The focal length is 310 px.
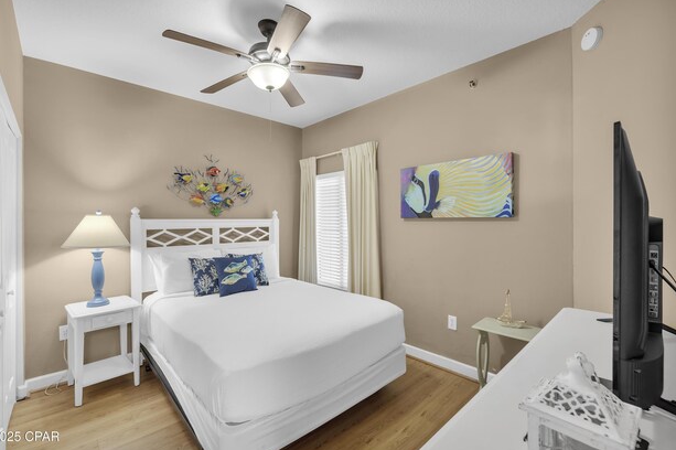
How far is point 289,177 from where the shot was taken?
4436 millimetres

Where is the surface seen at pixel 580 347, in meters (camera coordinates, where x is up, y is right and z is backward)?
(-0.50, 0.99, -1.31)

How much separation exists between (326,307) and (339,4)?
2118 millimetres

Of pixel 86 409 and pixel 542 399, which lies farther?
pixel 86 409

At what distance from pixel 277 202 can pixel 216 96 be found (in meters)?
1.50

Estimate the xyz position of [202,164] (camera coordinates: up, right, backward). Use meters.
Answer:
(0.69, -1.57, -3.61)

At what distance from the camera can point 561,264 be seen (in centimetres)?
233

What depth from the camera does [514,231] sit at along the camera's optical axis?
101 inches

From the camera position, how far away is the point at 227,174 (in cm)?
381

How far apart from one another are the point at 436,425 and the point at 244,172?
10.8 ft

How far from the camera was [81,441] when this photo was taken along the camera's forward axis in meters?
2.01

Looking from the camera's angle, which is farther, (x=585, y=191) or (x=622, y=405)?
(x=585, y=191)

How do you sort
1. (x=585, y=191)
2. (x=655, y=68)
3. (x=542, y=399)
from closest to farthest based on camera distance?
1. (x=542, y=399)
2. (x=655, y=68)
3. (x=585, y=191)

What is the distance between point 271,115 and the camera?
4.05 meters

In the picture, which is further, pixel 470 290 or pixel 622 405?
pixel 470 290

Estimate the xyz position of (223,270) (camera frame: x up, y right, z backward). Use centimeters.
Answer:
(-44, -110, -301)

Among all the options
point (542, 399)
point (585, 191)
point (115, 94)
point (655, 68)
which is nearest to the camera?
point (542, 399)

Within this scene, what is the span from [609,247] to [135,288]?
12.5 feet

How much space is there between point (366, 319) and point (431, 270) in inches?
43.6

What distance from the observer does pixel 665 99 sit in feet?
5.02

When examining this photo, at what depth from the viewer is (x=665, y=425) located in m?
0.78

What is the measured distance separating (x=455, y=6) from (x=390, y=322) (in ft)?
7.26

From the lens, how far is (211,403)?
1626 mm
